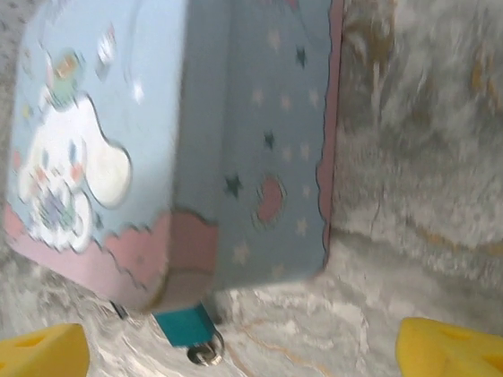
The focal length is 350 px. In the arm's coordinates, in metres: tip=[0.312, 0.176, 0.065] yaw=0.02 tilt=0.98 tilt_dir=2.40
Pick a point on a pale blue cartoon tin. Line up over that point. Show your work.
Pale blue cartoon tin: at (173, 124)
Spot straight below the gripper: (344, 315)
Offset right in the picture ≈ 0.004 m
Offset up in the picture ≈ 0.053 m
Picture right, in the arm's axes = (cos(yaw), sin(yaw)) = (cos(0.02), sin(0.02)) = (1.000, 0.020)
Picture up, in the arm's axes = (-sin(yaw), cos(yaw)) = (-0.020, 1.000)
Move = offset right × picture right + offset up × picture up = 0.004 × (1.000, 0.020) + 0.053 × (-0.020, 1.000) = (0.003, 0.053) m
Target = tip + move = (0.312, 0.176) + (0.003, 0.053) = (0.315, 0.229) m
Length of the move = √(0.003² + 0.053²) = 0.053 m
Lined up before the move (within 0.02 m)? 0.053 ≥ 0.02, so no
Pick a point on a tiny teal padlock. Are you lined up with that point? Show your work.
Tiny teal padlock: at (185, 322)
Spot straight below the gripper: (344, 315)
Offset right in the picture ≈ -0.073 m
Offset up in the picture ≈ -0.008 m
Picture right, in the arm's axes = (cos(yaw), sin(yaw)) = (cos(0.02), sin(0.02)) = (1.000, 0.020)
Picture up, in the arm's axes = (-sin(yaw), cos(yaw)) = (-0.020, 1.000)
Move = offset right × picture right + offset up × picture up = -0.073 × (1.000, 0.020) + (-0.008) × (-0.020, 1.000) = (-0.073, -0.009) m
Target = tip + move = (0.312, 0.176) + (-0.073, -0.009) = (0.239, 0.167) m
Length of the move = √((-0.073)² + (-0.009)²) = 0.074 m
Lined up (within 0.02 m)? 0.074 ≥ 0.02, so no
